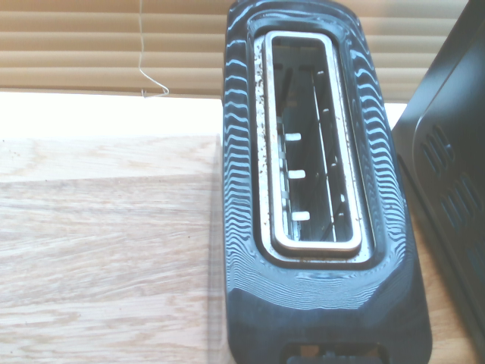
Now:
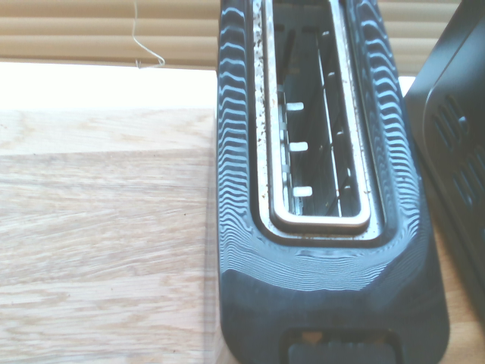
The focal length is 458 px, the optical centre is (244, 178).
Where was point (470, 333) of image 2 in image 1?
[460, 349]
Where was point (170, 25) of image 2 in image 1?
[174, 57]
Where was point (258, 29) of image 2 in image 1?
[259, 70]
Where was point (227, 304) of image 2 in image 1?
[233, 321]
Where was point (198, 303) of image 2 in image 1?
[202, 322]
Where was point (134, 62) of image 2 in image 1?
[140, 92]
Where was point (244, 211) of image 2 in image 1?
[247, 236]
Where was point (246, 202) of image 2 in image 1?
[250, 228]
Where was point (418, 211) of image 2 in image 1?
[404, 235]
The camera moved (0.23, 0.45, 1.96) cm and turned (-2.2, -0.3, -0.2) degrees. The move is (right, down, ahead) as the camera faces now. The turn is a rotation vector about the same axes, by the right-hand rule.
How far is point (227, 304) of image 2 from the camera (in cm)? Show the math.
In image 1: (233, 321)
Lens distortion: small
With the camera's turn undone = (233, 321) rotated by (2.2, 0.3, 0.2) degrees = (235, 302)
Parallax in x = 235 - 227 = 8 px, too small to triangulate
Depth: about 15.1 cm
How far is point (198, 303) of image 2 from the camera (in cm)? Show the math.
In image 1: (202, 322)
Lens distortion: small
With the camera's turn undone = (202, 322) rotated by (2.2, 0.3, 0.2) degrees = (204, 303)
Parallax in x = 204 - 198 = 6 px, too small to triangulate
Depth: about 29.6 cm
